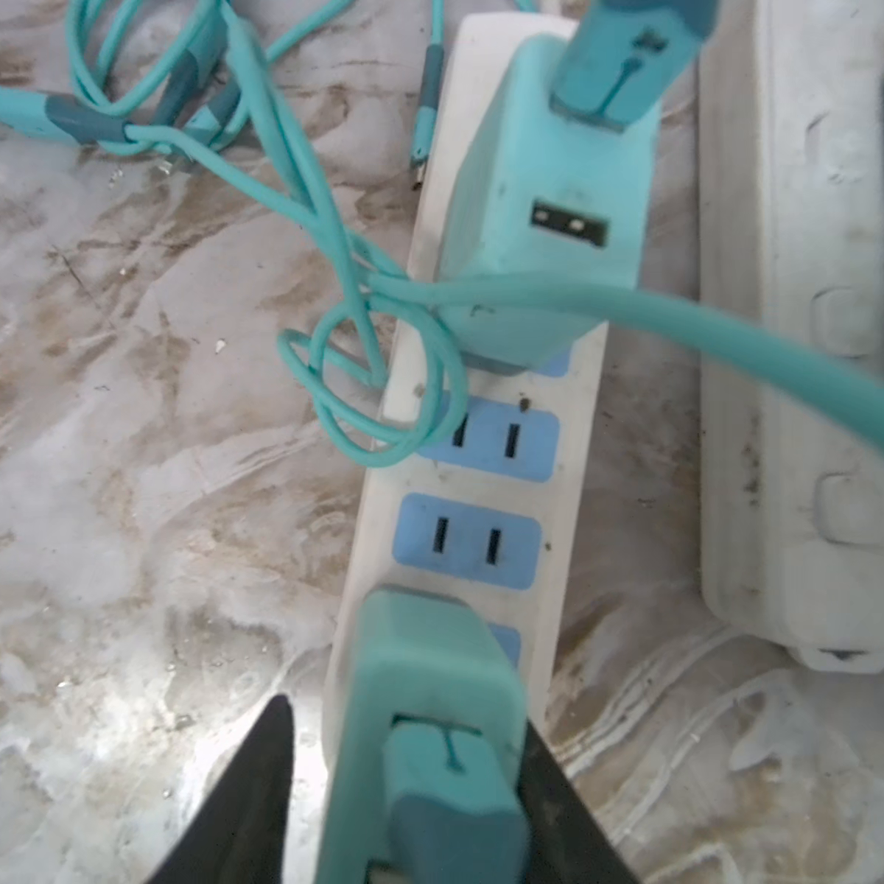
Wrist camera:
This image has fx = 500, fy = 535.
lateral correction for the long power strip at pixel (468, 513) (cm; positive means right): +1.7
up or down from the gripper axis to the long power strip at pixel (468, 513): up
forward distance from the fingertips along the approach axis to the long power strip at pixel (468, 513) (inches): 1.3
